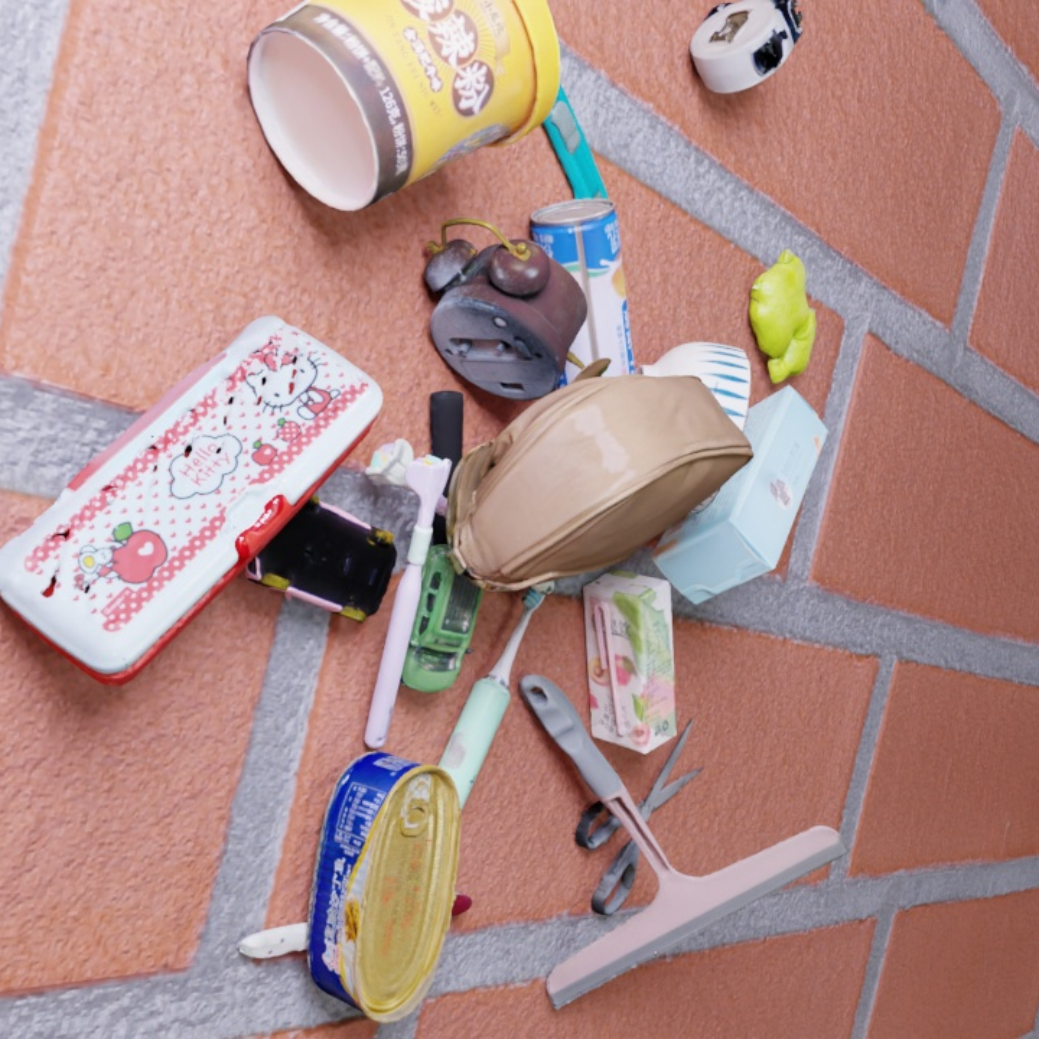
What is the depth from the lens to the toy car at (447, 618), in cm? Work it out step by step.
Edge pixels: (447, 545), (417, 691)
Actual size across the view ≈ 8.8 cm
Apparent size = √((447 - 417)² + (691 - 545)²) = 149 px
Focal length ≈ 1320 px
Depth = focal length × actual size / apparent size = 1320 × 8.8 / 149 = 78.0 cm
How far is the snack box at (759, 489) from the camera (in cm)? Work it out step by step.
Edge pixels: (813, 409), (685, 598)
Actual size across the view ≈ 16.5 cm
Apparent size = √((813 - 685)² + (598 - 409)²) = 228 px
Depth = focal length × actual size / apparent size = 1320 × 16.5 / 228 = 95.5 cm
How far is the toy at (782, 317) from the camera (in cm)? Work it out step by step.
Edge pixels: (777, 259), (802, 372)
Actual size across the view ≈ 9.2 cm
Apparent size = √((802 - 777)² + (372 - 259)²) = 116 px
Depth = focal length × actual size / apparent size = 1320 × 9.2 / 116 = 104.7 cm
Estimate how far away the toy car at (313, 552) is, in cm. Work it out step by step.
Edge pixels: (265, 545), (385, 595)
Actual size across the view ≈ 6.9 cm
Apparent size = √((385 - 265)² + (595 - 545)²) = 130 px
Depth = focal length × actual size / apparent size = 1320 × 6.9 / 130 = 70.1 cm
